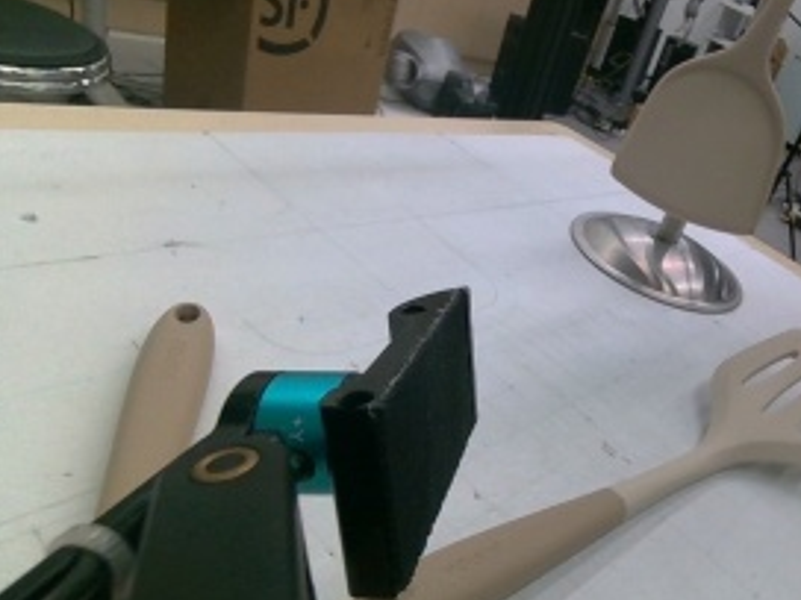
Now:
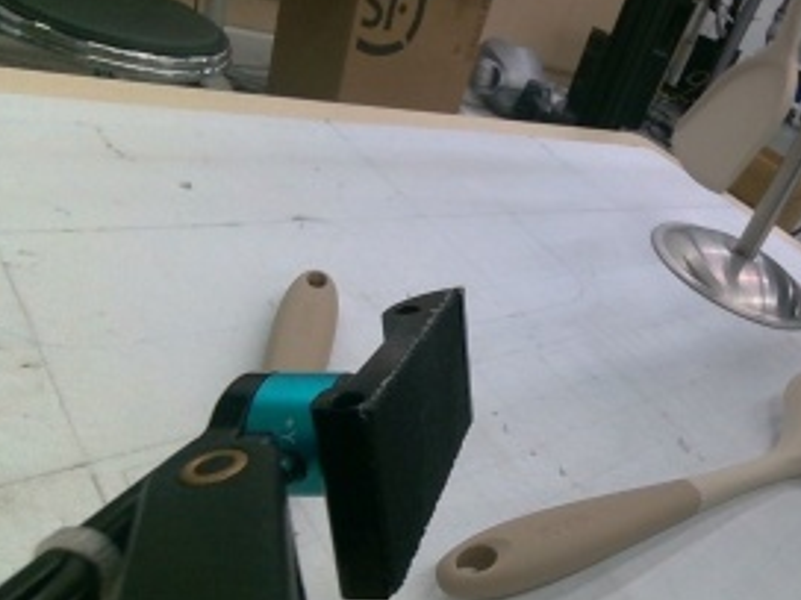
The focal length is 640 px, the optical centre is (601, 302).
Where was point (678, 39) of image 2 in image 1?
[598, 21]
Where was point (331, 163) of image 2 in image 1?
[210, 178]
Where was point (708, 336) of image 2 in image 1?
[632, 329]
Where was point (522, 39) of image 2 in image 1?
[437, 29]
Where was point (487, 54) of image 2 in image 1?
[402, 47]
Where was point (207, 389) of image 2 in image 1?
[52, 455]
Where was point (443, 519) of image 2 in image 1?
hidden
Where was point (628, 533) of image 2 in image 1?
[547, 557]
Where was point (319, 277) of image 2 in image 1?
[191, 311]
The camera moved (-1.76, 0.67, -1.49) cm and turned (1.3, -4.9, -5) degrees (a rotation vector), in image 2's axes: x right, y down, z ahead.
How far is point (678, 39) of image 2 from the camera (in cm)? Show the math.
In image 1: (598, 21)
Lens distortion: small
Without the rotation = (598, 21) rotated by (-1.3, 4.9, 5) degrees = (676, 40)
Disparity in x = 676 - 678 = -2 px, too small to triangulate
Depth by eye ≈ 353.4 cm
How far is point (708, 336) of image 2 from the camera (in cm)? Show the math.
In image 1: (632, 329)
Lens distortion: small
Without the rotation = (632, 329) rotated by (-1.3, 4.9, 5) degrees = (684, 349)
Disparity in x = 684 - 708 = -24 px
Pixels from centre = 684 - 601 = 83 px
Depth = (focal length · move right - pixels from centre · move ahead) / disparity = (640 · (-1.76) - 83 · (-1.49)) / (-24) = (-1126.4 - (-123.67)) / (-24) = -1002.73 / (-24) = 41.8 cm
